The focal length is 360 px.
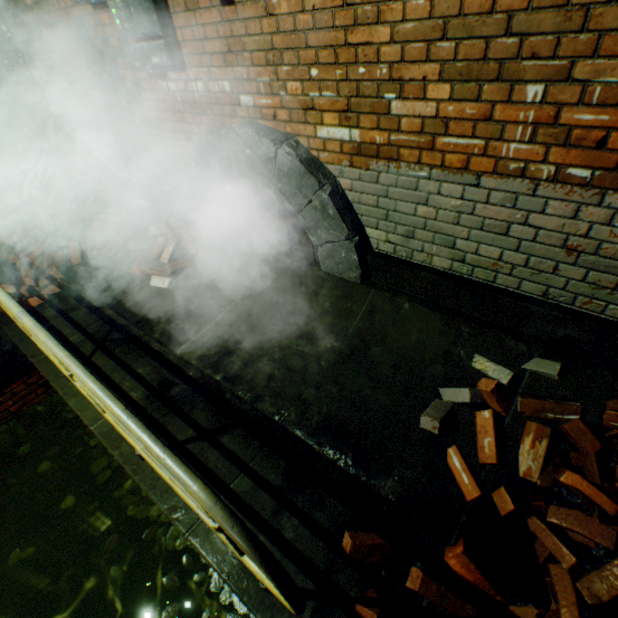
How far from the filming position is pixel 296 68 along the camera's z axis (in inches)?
99.6

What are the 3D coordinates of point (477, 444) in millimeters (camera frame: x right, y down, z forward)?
(1036, 830, 2155)

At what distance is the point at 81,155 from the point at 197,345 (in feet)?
13.3

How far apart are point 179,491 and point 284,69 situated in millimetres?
2786

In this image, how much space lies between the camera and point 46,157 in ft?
17.8

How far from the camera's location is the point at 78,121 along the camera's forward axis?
5.24 m

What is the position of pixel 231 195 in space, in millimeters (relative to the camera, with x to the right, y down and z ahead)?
(-813, -1207, 3834)

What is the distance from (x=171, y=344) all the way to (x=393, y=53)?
9.16 ft

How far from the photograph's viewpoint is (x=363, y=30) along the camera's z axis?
2.11 m

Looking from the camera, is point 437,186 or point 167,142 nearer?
point 437,186

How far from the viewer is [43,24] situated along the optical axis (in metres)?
4.37

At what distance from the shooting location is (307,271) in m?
3.35

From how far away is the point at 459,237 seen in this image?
8.00 feet

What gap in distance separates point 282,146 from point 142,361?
2256 mm

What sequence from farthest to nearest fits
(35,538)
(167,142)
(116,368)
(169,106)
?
(35,538), (167,142), (169,106), (116,368)

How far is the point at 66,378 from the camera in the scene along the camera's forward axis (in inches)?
127

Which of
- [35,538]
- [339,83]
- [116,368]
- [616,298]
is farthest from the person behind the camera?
[35,538]

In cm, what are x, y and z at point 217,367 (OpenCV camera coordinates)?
(-76, 49, 301)

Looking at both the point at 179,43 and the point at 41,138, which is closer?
the point at 179,43

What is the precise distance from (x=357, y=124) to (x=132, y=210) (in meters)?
3.83

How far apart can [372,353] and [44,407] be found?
4419mm

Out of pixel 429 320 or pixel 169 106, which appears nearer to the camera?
pixel 429 320

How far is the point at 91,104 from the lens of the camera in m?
4.73
